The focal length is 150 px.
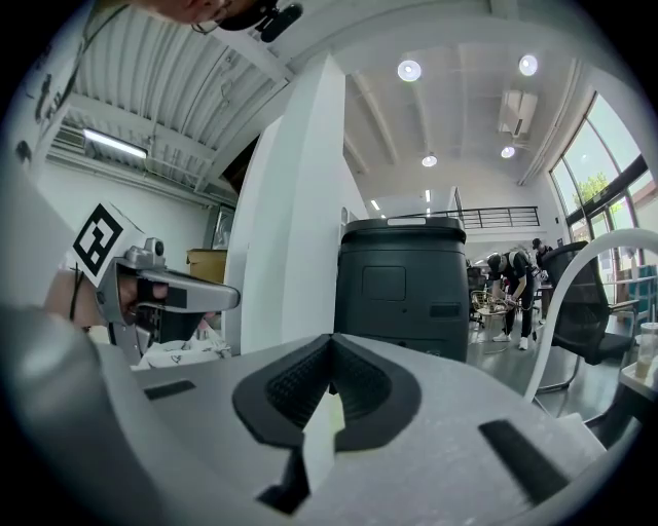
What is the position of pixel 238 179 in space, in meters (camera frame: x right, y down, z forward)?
(-1.539, -1.349, 2.196)

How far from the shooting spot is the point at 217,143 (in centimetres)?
168.1

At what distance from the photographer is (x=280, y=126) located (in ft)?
1.82

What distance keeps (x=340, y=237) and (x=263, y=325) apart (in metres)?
0.42

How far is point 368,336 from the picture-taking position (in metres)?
0.53

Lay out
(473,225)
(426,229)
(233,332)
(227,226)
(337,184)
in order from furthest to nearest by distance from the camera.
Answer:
(473,225), (227,226), (233,332), (337,184), (426,229)

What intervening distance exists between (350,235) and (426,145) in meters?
5.73

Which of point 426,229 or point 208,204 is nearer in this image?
point 426,229

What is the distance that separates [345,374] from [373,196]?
6.32 metres

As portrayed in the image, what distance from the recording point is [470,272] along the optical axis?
8.093 ft

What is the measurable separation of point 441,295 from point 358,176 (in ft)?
20.18

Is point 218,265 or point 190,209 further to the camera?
point 190,209

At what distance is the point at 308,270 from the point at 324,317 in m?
0.17

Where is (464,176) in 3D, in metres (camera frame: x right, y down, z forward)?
(4.510, -2.837, 3.895)

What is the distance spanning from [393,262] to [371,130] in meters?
5.18

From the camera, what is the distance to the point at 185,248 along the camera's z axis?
8.279 feet

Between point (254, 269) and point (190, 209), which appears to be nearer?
point (254, 269)

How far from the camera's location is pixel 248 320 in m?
0.43

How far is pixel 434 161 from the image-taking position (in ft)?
13.10

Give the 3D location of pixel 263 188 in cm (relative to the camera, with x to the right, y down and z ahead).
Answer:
(-23.4, -25.1, 49.3)

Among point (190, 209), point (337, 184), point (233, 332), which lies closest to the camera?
point (337, 184)

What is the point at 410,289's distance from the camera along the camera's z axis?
507mm

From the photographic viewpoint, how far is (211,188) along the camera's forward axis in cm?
253.3
